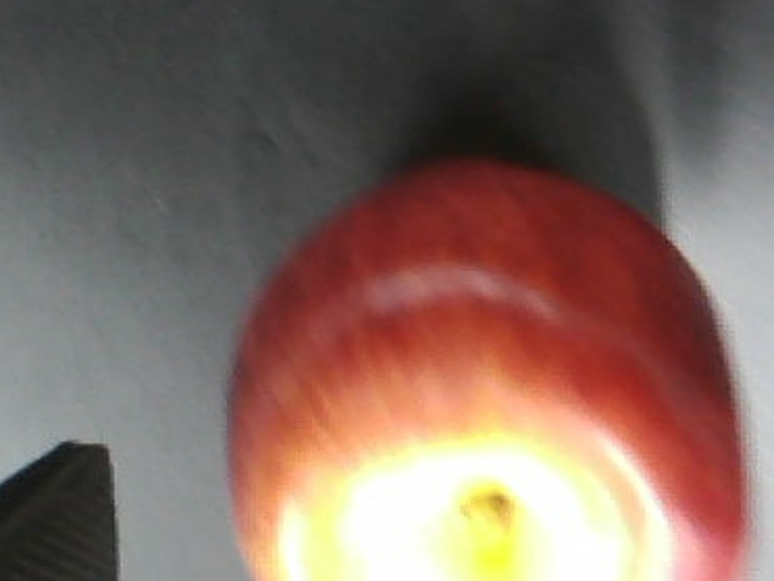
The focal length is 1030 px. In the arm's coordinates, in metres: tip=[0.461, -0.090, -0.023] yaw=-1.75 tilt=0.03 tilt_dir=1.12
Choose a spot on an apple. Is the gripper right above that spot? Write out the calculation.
Apple: pixel (489, 486)
Where the gripper would land: (491, 499)
Gap right in the image ≈ 0.000 m
Gap up in the image ≈ 0.002 m
Image right, in the arm's axes = (cos(yaw), sin(yaw)) = (cos(-1.75), sin(-1.75)) = (-0.178, -0.984)
Image up, in the arm's axes = (-sin(yaw), cos(yaw)) = (0.984, -0.178)
Move = gap right × image right + gap up × image up = 0.000 × (-0.178, -0.984) + 0.002 × (0.984, -0.178) = (0.002, 0.000) m
Goal = tip + move = (0.461, -0.090) + (0.002, 0.000) = (0.463, -0.090) m
Distance to move = √(0.002² + 0.000²) = 0.002 m
Lined up (within 0.02 m)? 0.002 < 0.02, so yes
